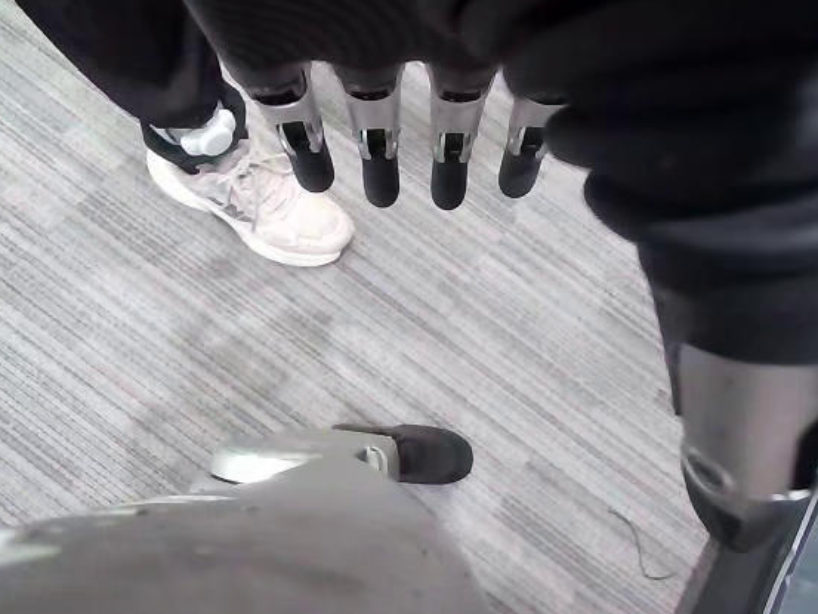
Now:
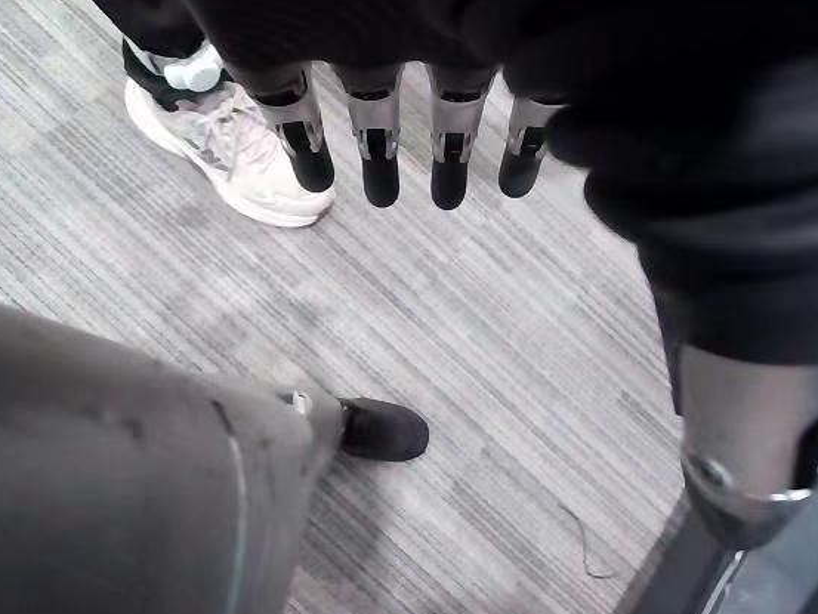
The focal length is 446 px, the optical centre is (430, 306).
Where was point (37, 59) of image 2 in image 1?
[59, 135]
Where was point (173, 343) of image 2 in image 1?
[219, 392]
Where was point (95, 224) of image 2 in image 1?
[133, 286]
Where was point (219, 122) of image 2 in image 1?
[238, 178]
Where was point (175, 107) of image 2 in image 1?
[195, 170]
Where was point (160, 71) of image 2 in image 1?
[177, 141]
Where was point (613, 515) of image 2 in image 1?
[664, 515]
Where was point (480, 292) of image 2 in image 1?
[505, 307]
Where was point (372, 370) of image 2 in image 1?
[409, 396]
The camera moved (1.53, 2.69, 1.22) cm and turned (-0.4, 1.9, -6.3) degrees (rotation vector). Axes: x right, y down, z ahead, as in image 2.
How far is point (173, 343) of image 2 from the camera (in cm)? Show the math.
In image 1: (219, 392)
Lens distortion: small
Corrected for the turn = (219, 392) rotated by (0.4, -1.9, 6.3) degrees = (193, 365)
Shift in y = 365 − 343 = 22 px
Pixels from centre = 365 − 306 = 59 px
Depth = (focal length × move down − pixels from centre × move ahead) / shift = (446 × 2.69 − 59 × 1.22) / 22 = (1199.74 − 71.98) / 22 = 1127.76 / 22 = 51.3 cm
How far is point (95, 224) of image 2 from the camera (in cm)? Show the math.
In image 1: (133, 286)
Lens distortion: small
Corrected for the turn = (133, 286) rotated by (0.4, -1.9, 6.3) degrees = (115, 248)
Shift in y = 248 − 224 = 24 px
Pixels from centre = 248 − 306 = -58 px
Depth = (focal length × move down − pixels from centre × move ahead) / shift = (446 × 2.69 − (-58) × 1.22) / 24 = (1199.74 − (-70.76)) / 24 = 1270.5 / 24 = 52.9 cm
